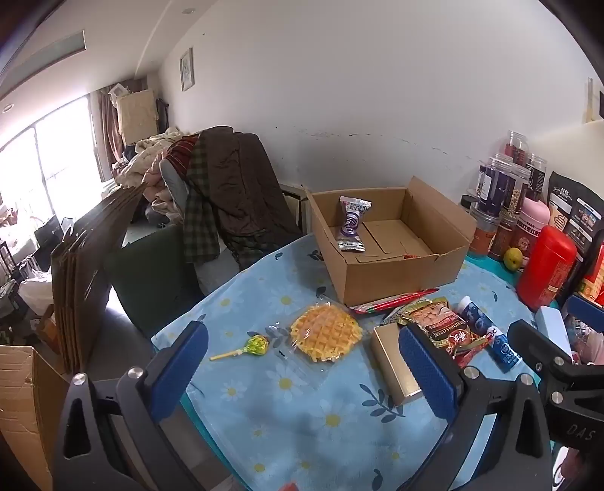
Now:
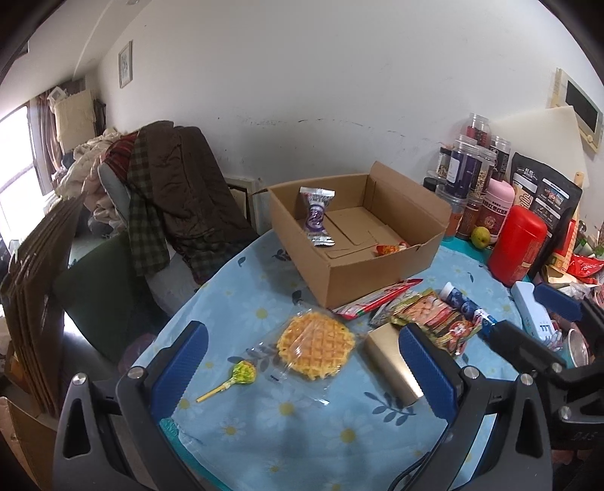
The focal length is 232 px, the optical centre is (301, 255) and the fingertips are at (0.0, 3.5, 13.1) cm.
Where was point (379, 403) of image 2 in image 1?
[371, 396]
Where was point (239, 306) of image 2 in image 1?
[267, 291]
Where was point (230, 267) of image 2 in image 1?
[267, 260]
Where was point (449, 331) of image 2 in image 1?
[448, 336]
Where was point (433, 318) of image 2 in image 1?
[436, 323]
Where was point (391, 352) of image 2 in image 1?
[392, 350]
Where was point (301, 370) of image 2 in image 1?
[305, 351]
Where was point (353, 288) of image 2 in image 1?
[372, 290]
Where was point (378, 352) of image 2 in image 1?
[380, 349]
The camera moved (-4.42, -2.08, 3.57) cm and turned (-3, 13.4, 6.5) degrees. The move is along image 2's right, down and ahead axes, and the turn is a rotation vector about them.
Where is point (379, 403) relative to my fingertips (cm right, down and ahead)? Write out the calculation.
In image 1: (371, 396)
Lens distortion: large, but it mostly cancels out here
Without the rotation = (371, 396) rotated by (3, -13.4, -6.5) degrees = (327, 369)
Disparity in x = 327 − 379 = -52 px
Pixels from centre = 327 − 301 = 26 px
Depth = (focal length × move right − pixels from centre × move ahead) / disparity = (232 × (-4.42) − 26 × 3.57) / (-52) = (-1025.44 − 92.82) / (-52) = -1118.26 / (-52) = 21.5 cm
Right of the camera ≈ 9.0 cm
Down from the camera ≈ 16.8 cm
From the fingertips = (right, down, depth) − fingertips = (9.0, 16.8, 21.5) − (0.0, 3.5, 13.1) = (9.0, 13.3, 8.4) cm
Between the fingers? no
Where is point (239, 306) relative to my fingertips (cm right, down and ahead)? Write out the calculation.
In image 1: (267, 291)
Lens distortion: too large to triangulate
Estimated depth ≈ 30.1 cm
Right of the camera ≈ -8.4 cm
Down from the camera ≈ 6.8 cm
From the fingertips = (right, down, depth) − fingertips = (-8.4, 6.8, 30.1) − (0.0, 3.5, 13.1) = (-8.4, 3.3, 17.0) cm
Between the fingers? no
